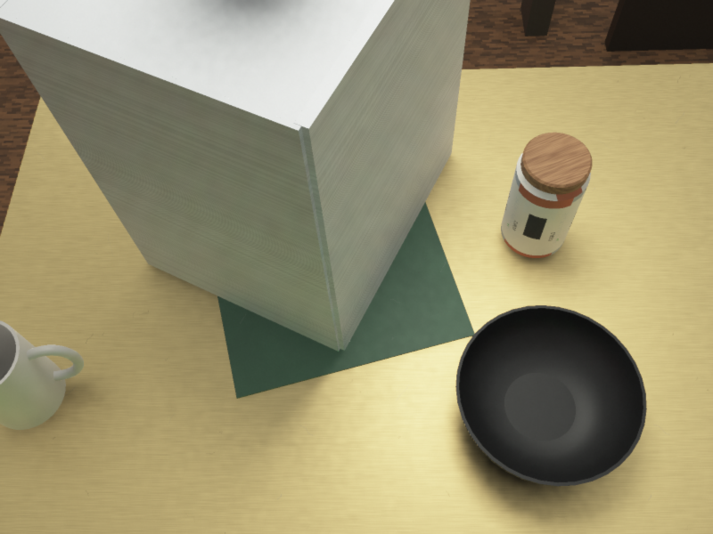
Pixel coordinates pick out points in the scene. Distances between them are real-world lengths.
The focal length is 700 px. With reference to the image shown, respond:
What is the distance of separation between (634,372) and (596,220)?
20.4cm

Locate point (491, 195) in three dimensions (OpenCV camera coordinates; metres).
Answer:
(0.156, -0.083, 0.812)

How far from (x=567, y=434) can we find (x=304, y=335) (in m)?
0.278

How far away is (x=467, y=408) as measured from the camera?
0.665 metres

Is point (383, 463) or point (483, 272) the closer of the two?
point (383, 463)

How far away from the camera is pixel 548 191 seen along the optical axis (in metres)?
0.660

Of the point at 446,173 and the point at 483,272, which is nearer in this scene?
the point at 483,272

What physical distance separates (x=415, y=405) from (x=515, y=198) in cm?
22.9

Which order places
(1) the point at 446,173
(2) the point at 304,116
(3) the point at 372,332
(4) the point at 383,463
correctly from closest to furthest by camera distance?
1. (2) the point at 304,116
2. (4) the point at 383,463
3. (3) the point at 372,332
4. (1) the point at 446,173

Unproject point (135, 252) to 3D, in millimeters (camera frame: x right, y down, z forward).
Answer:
(-250, -17, 797)

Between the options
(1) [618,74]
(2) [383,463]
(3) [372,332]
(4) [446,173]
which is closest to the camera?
(2) [383,463]

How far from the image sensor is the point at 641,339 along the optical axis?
2.366 ft

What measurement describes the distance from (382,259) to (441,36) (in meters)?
0.231

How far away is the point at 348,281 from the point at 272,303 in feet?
0.343

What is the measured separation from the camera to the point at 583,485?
656 millimetres

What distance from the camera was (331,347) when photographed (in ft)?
2.383

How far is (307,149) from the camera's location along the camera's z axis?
43.4 cm

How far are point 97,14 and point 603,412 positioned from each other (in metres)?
0.551

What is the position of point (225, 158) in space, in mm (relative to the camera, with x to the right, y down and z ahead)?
(-90, -75, 488)

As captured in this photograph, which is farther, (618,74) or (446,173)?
(618,74)

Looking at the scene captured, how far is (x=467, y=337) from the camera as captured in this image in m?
0.730

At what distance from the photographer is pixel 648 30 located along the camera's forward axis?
1.968 meters

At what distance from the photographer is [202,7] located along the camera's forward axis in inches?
18.40
